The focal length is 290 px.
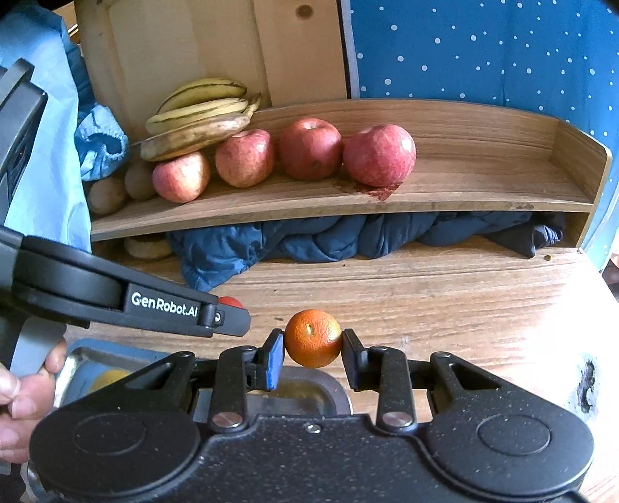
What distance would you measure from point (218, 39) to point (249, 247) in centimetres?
25.1

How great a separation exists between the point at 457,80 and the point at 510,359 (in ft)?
0.981

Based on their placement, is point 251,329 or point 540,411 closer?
point 540,411

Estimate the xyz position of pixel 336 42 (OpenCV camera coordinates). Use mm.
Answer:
(26, -240, 242)

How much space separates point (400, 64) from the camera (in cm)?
24.9

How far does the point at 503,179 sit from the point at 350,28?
0.233 metres

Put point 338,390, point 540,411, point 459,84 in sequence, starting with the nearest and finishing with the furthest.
point 540,411 → point 338,390 → point 459,84

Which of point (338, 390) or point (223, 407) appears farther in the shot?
point (338, 390)

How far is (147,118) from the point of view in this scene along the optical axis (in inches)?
12.13

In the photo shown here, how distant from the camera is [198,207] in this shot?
0.939 feet

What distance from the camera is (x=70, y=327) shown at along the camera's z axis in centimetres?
26.7

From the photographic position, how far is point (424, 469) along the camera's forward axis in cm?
4.0

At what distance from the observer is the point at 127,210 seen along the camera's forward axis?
31.8 cm

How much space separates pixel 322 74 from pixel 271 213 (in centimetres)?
17.1

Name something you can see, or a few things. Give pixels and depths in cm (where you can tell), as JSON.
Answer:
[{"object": "rumpled dark blue jacket", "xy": [348, 240], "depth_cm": 28.8}, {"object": "small orange", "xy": [313, 337], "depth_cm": 13.2}, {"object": "tomato", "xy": [231, 302]}, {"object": "blue dotted cloth", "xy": [503, 50]}, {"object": "metal tray", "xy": [77, 364], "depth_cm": 22.2}, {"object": "wooden shelf", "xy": [464, 190], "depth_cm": 25.0}]

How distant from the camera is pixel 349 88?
281 mm

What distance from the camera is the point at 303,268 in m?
0.297

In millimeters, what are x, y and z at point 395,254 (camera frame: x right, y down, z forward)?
(87, -12, 294)
